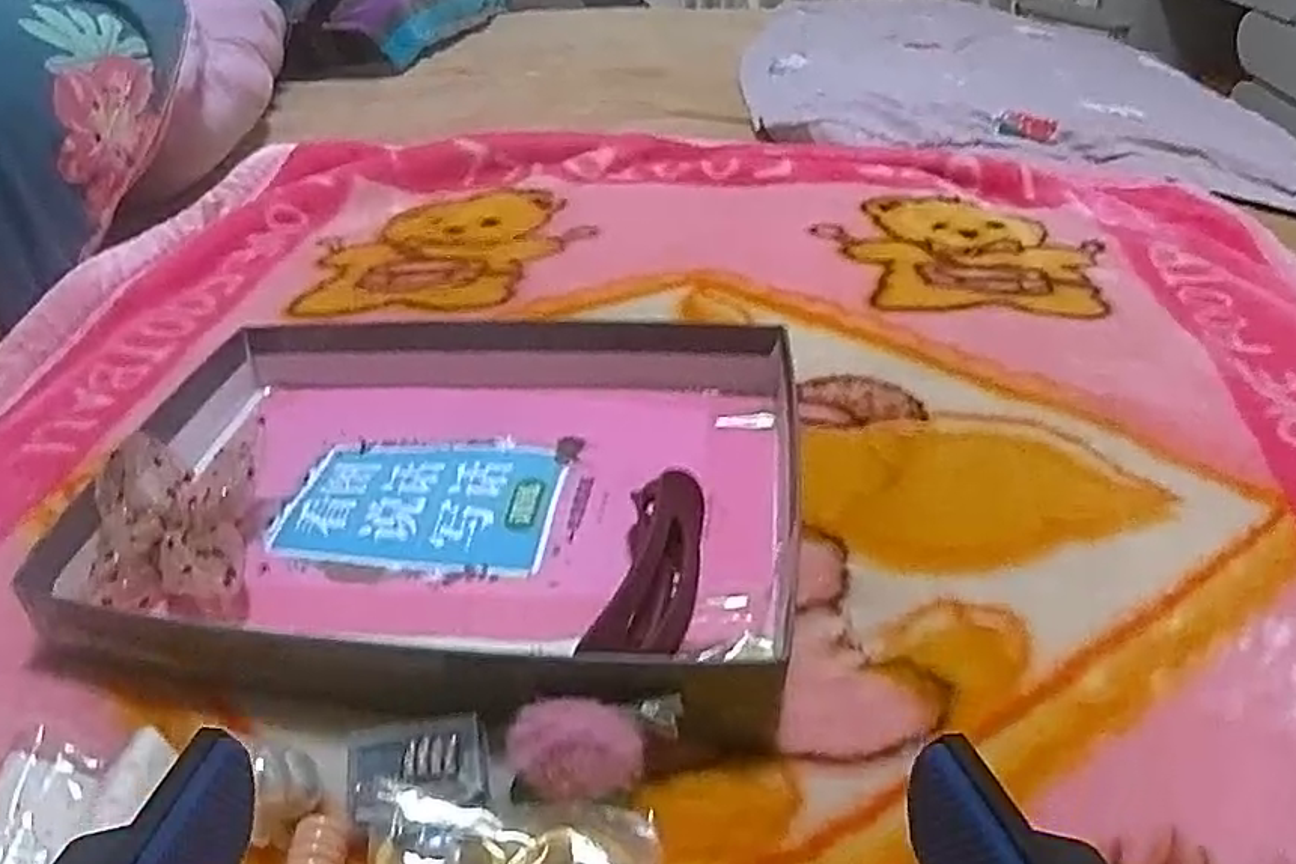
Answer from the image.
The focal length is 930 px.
In pixel coordinates where y counts downward from the top row, which of the maroon hair clip or the pink pompom has the larger y value?
The pink pompom.
Which has less clearance from the photo's bottom edge, the maroon hair clip or the pink pompom?
The pink pompom.
